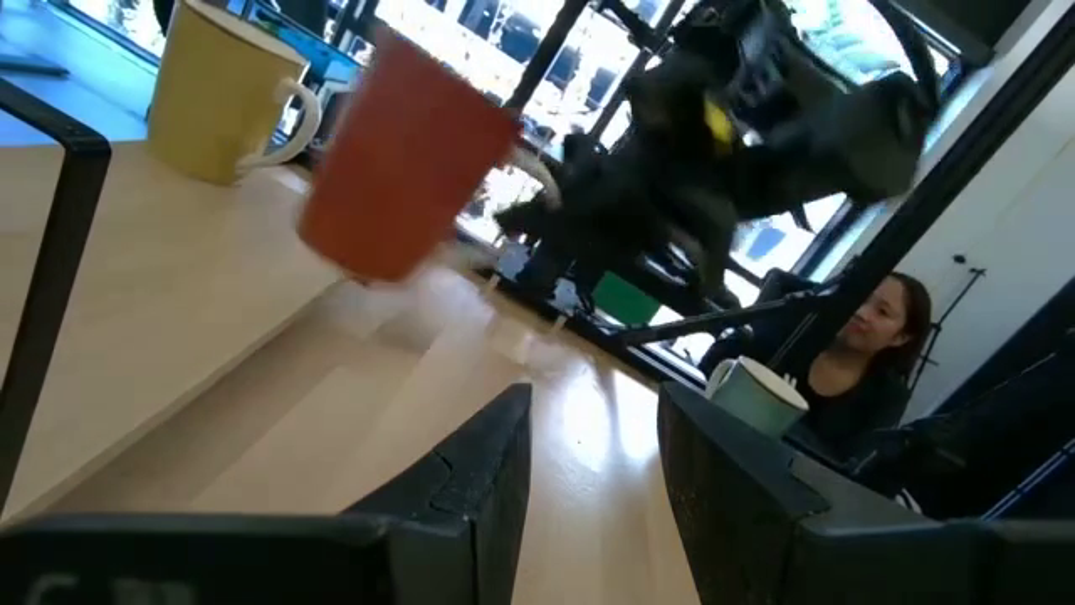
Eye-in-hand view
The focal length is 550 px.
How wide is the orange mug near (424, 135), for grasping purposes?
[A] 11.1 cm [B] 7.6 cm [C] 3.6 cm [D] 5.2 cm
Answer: [B]
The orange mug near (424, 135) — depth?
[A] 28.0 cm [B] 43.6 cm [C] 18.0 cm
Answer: [A]
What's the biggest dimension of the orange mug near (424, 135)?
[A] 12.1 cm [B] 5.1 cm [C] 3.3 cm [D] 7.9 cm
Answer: [A]
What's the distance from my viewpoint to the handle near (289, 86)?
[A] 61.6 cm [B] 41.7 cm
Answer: [B]
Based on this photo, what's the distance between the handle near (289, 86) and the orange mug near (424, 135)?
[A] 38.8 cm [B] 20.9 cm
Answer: [B]
